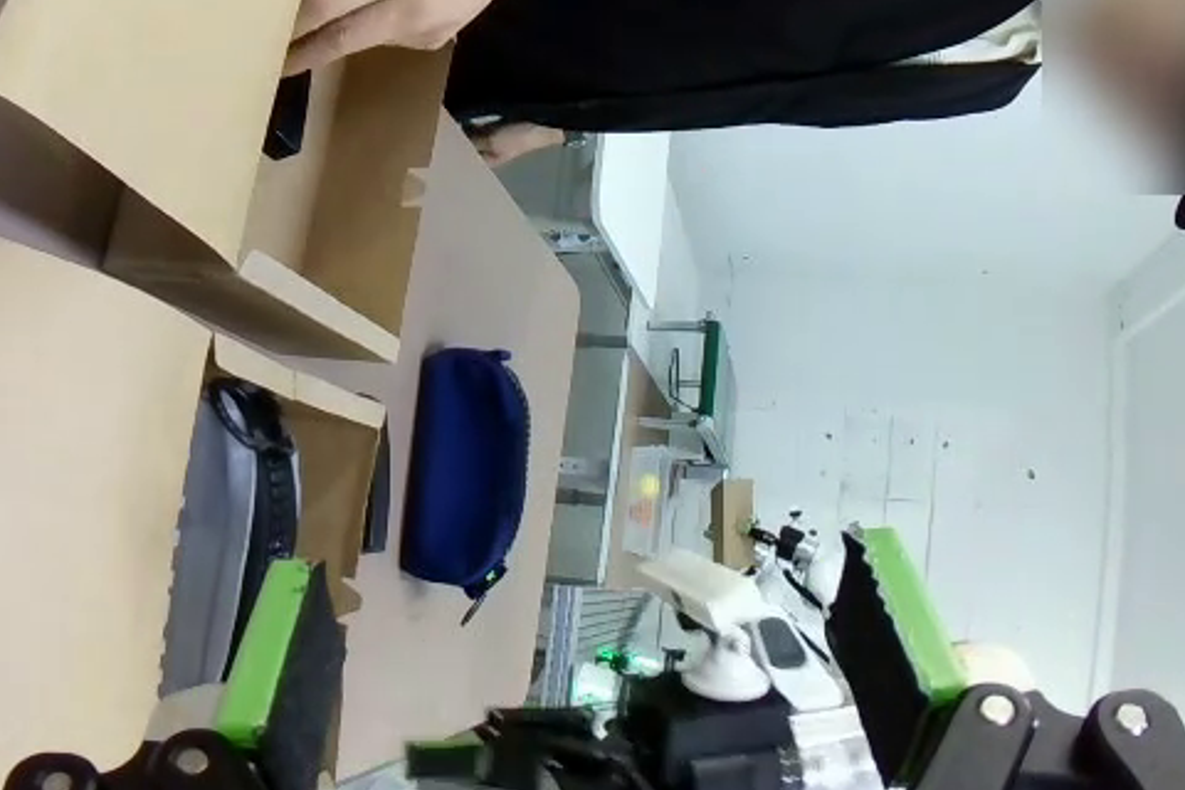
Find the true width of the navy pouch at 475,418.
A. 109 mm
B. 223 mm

A

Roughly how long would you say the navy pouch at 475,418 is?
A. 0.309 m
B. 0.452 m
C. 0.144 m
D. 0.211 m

D

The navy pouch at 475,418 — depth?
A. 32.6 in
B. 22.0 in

A

